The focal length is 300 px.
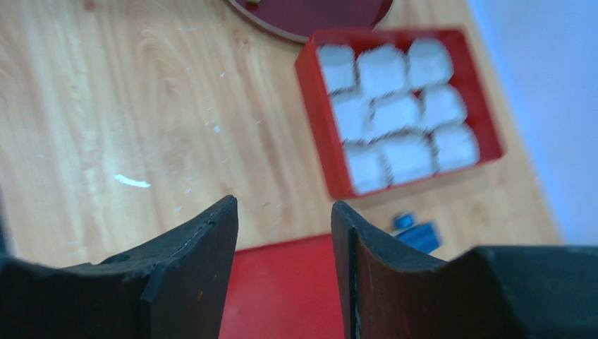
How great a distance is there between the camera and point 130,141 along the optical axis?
326 millimetres

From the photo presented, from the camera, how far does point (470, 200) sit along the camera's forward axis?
1.491ft

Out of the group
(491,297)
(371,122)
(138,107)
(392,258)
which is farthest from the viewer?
(371,122)

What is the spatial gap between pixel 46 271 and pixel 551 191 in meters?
0.65

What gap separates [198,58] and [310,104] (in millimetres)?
148

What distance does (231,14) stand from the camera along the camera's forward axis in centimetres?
39.2

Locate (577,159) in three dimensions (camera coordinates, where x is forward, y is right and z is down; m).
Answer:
(0.462, 0.435, -0.012)

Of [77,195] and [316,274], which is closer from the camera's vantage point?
[77,195]

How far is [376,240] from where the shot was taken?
9.1 cm

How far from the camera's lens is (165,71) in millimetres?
352

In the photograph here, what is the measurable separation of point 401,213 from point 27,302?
0.42m

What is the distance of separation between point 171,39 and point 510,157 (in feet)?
1.78

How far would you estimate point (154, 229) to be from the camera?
1.038 ft

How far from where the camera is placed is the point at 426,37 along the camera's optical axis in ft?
1.45

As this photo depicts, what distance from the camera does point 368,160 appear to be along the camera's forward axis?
40.3cm

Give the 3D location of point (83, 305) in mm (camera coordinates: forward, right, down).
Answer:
(47, -34, 22)

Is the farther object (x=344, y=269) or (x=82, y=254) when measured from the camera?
(x=82, y=254)

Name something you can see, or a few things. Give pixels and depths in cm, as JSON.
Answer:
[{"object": "red box", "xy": [315, 106], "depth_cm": 36.9}, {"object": "flat red lid", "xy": [282, 289], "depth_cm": 34.4}]
